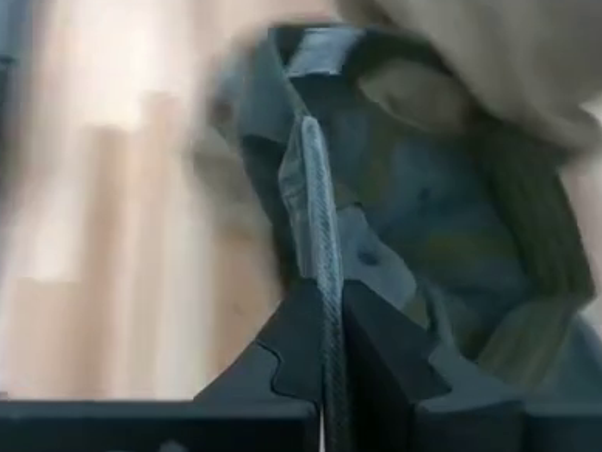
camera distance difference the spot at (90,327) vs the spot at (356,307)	8 inches.
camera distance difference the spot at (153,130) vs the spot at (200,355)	2 inches.
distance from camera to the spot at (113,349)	12 inches.
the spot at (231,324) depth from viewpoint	12 inches.
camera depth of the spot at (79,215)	13 inches.
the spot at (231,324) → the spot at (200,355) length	1 inch.
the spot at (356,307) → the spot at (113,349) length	10 inches.
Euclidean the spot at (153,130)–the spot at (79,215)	3 inches.
